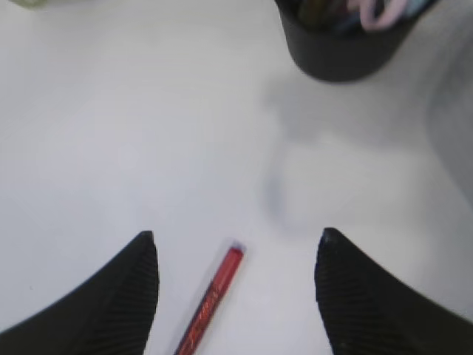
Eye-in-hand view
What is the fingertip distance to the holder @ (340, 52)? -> 10.8 cm
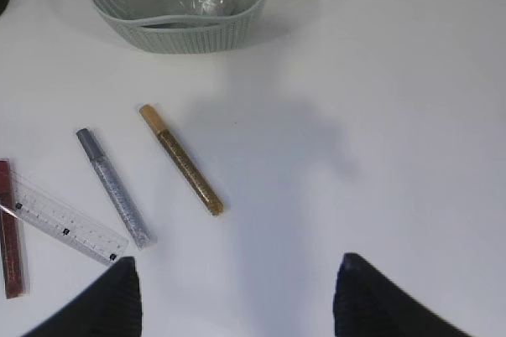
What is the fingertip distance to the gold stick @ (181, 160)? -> 28.4 cm
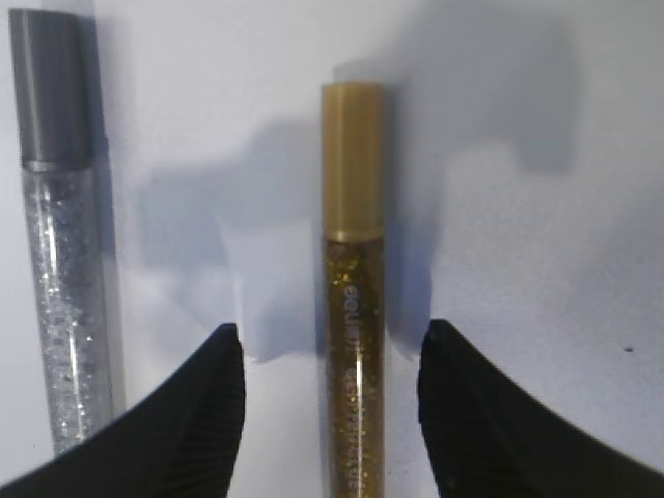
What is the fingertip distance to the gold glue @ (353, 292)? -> 1.6 cm
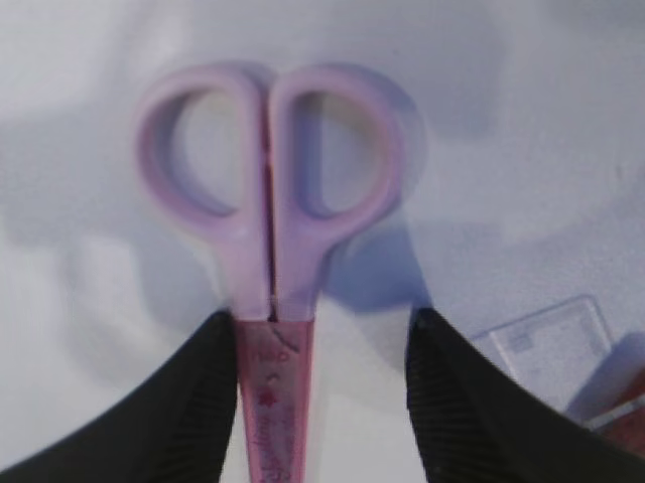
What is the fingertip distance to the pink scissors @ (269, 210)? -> 3.4 cm
